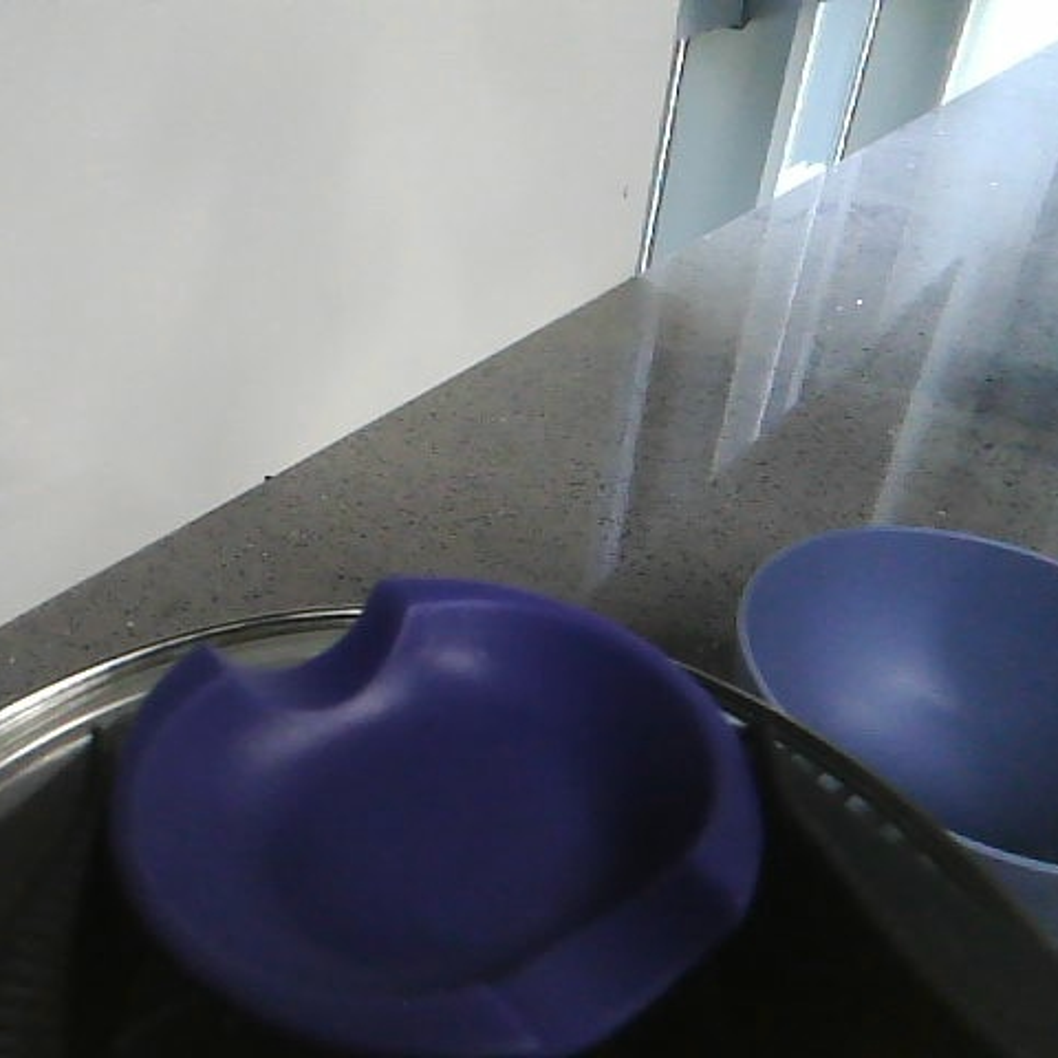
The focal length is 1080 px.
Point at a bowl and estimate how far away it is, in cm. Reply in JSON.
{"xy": [466, 832], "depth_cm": 11.2}
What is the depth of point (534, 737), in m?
0.120
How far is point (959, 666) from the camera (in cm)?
39.0
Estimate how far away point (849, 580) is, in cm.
37.9
